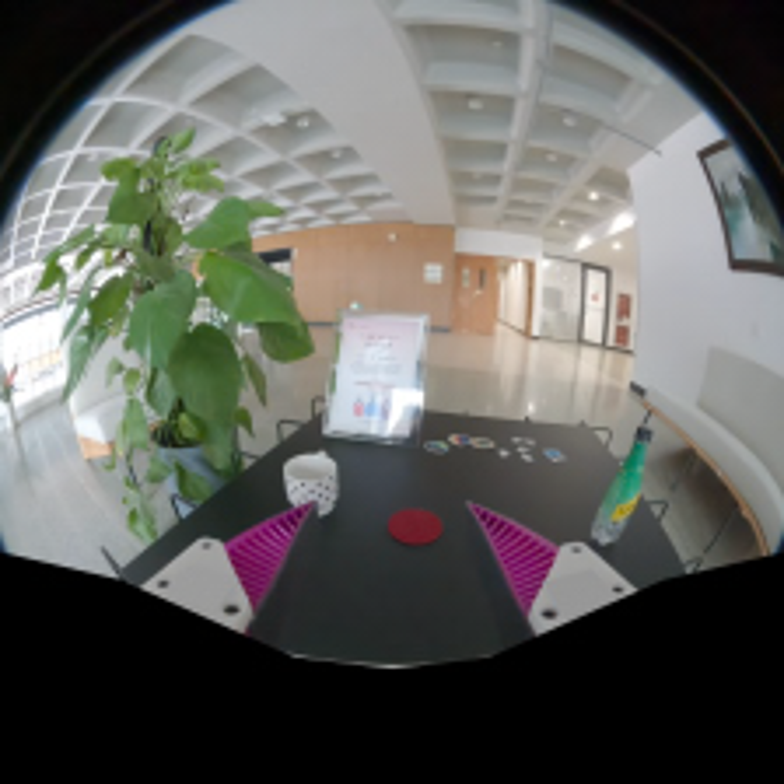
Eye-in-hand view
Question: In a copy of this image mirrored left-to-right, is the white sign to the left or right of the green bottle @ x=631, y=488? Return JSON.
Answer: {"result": "right"}

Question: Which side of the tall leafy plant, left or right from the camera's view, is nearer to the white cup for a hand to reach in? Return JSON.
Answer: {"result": "right"}

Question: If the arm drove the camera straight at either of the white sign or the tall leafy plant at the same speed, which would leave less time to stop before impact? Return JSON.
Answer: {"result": "the tall leafy plant"}

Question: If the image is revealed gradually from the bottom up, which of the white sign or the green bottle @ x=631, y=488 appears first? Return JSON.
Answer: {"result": "the green bottle"}

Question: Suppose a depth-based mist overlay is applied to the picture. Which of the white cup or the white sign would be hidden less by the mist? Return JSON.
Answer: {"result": "the white cup"}

